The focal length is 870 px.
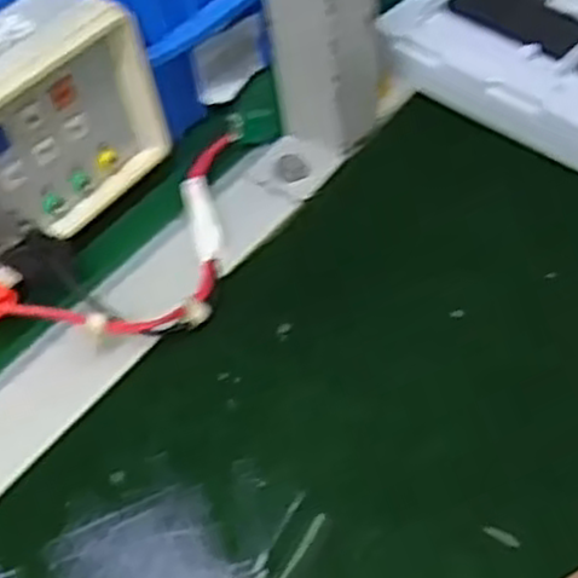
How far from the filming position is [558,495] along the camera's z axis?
0.353m

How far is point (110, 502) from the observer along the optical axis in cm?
38.6

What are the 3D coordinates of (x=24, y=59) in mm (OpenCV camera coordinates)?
(-114, -99, 424)

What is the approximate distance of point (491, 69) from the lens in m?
0.510

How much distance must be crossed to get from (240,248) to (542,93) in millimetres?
188

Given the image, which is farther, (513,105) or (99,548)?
(513,105)

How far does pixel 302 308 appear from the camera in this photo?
446 millimetres

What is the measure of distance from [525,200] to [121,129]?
0.703 feet

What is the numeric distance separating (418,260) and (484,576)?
7.04 inches

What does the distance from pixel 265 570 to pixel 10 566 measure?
0.107m

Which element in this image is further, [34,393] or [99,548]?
[34,393]

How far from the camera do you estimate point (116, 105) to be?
47.1 cm

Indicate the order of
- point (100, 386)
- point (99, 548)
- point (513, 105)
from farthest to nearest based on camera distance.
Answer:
point (513, 105), point (100, 386), point (99, 548)

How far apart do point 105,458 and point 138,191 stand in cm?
15.7

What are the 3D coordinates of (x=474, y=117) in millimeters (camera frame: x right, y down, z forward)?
(108, -98, 510)

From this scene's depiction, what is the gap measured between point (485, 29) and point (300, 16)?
149 mm

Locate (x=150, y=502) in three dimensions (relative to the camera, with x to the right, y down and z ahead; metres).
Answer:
(-0.060, 0.093, 0.384)

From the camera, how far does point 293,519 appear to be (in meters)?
0.365

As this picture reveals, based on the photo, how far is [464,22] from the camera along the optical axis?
551 mm

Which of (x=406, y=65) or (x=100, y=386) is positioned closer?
(x=100, y=386)

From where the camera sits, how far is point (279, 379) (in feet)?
1.364

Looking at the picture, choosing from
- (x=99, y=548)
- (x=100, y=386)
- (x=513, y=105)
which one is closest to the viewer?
(x=99, y=548)

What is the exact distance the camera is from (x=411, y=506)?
0.359 meters
